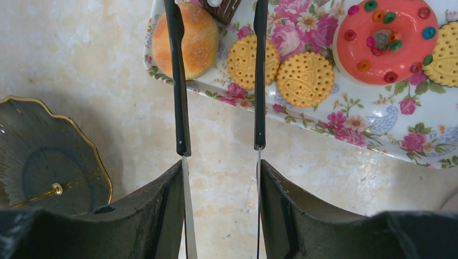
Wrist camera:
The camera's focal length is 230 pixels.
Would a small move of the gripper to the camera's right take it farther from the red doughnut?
no
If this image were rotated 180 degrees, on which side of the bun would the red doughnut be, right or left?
left
